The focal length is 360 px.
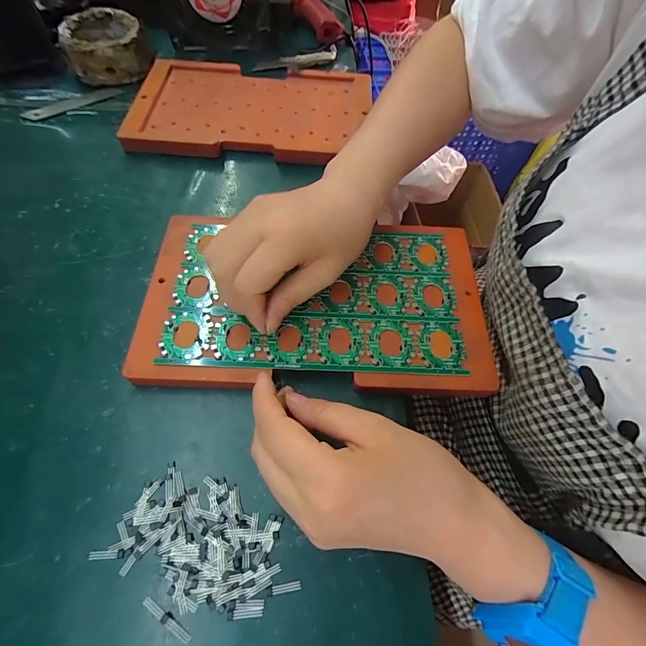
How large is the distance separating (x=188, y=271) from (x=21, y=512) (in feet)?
0.561

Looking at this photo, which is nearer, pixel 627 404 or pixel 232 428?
pixel 627 404

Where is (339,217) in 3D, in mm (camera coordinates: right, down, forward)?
(10, -64, 220)

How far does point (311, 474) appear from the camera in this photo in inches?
6.03

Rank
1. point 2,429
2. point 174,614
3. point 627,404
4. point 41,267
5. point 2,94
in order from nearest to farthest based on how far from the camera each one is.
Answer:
1. point 627,404
2. point 174,614
3. point 2,429
4. point 41,267
5. point 2,94

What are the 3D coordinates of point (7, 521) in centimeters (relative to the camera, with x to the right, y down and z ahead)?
(-17.1, 10.7, 19.5)

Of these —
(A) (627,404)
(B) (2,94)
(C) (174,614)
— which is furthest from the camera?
(B) (2,94)

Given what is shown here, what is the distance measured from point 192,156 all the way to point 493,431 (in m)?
0.363

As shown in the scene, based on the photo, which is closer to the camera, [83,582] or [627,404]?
[627,404]

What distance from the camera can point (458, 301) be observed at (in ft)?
0.868

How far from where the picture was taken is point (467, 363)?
240mm

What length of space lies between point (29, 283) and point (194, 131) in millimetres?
200

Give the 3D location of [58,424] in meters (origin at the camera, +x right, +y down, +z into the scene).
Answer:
(-0.163, 0.063, 0.223)

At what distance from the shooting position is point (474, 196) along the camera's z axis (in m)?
1.159

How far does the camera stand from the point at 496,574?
17.1 centimetres

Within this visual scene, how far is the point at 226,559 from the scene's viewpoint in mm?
190

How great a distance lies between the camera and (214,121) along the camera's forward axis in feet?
1.172

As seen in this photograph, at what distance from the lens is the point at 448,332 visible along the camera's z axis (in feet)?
0.820

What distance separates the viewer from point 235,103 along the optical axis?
0.376 m

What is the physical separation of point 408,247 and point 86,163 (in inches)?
12.00

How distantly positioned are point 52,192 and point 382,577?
1.269ft

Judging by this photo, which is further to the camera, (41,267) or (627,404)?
(41,267)

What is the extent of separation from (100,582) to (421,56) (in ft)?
1.375
